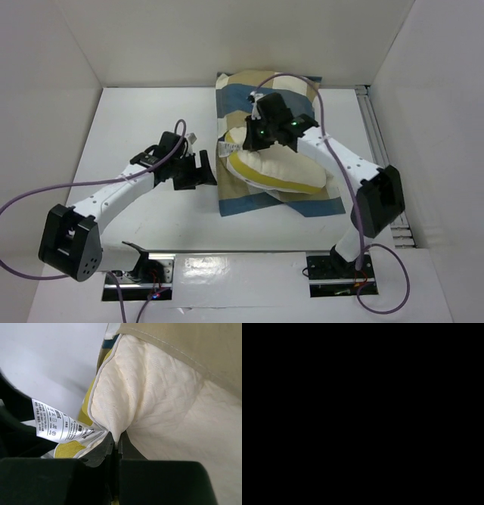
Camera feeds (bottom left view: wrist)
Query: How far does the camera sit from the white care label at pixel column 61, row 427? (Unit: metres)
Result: 0.142 metres or so.
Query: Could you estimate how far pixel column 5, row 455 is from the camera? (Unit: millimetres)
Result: Maybe 185 millimetres.
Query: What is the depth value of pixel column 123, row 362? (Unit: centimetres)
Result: 14.4 centimetres or so.
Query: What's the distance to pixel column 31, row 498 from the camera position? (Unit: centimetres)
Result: Its depth is about 2.9 centimetres.
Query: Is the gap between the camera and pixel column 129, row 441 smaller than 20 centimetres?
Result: yes
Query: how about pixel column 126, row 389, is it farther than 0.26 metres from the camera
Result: no
